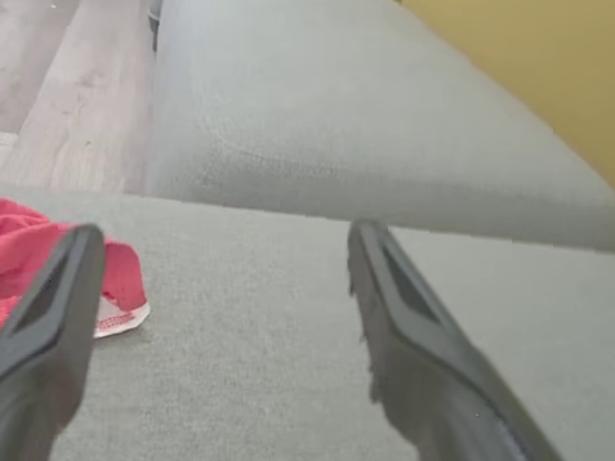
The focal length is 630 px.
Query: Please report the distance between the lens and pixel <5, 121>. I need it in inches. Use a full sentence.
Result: Pixel <5, 121> appears at a camera distance of 49.1 in.
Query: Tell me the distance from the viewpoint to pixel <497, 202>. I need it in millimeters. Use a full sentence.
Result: The distance from the camera to pixel <497, 202> is 749 mm.
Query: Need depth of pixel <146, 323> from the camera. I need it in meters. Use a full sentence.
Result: The distance between the lens and pixel <146, 323> is 0.340 m.
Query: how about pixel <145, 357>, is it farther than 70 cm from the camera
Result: Nope.
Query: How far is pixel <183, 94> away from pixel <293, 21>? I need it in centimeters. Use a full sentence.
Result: The distance separating pixel <183, 94> and pixel <293, 21> is roughly 33.9 cm.
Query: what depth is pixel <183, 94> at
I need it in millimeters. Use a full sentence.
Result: Pixel <183, 94> is at a depth of 803 mm.
